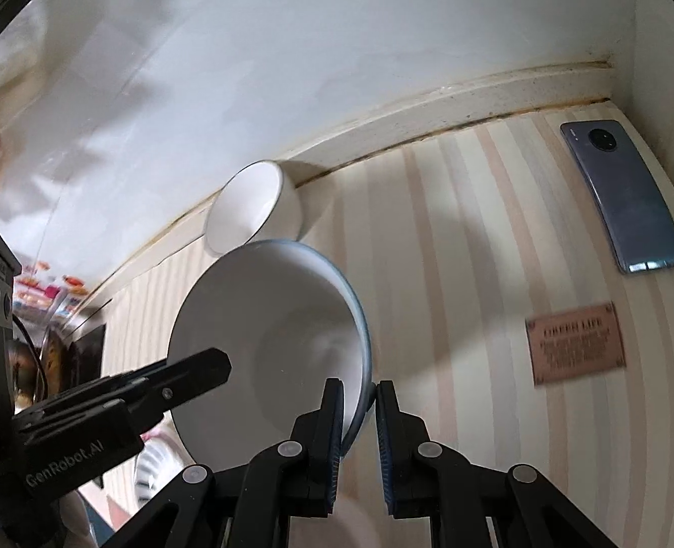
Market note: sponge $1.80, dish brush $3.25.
Query: How much distance separates the camera from the brown label at (578, 343)? Roughly is fine. Spell it out.
Result: One hundred thirty-eight millimetres.
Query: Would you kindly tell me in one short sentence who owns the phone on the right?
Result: I'm sorry, but I can't tell from the photo who owns the phone.
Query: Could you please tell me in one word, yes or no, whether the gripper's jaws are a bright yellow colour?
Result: No
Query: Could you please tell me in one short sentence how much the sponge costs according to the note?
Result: The sponge costs $1.80.
Query: Which of these is closer to the viewer: the spot at (227, 151) or the spot at (494, 339)?
Result: The spot at (494, 339).
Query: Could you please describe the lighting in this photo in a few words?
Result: Rather dim, with soft shadows
Query: Would you say the spot at (232, 232) is behind the spot at (212, 147), depth-wise, from the camera's view?
Result: Yes.
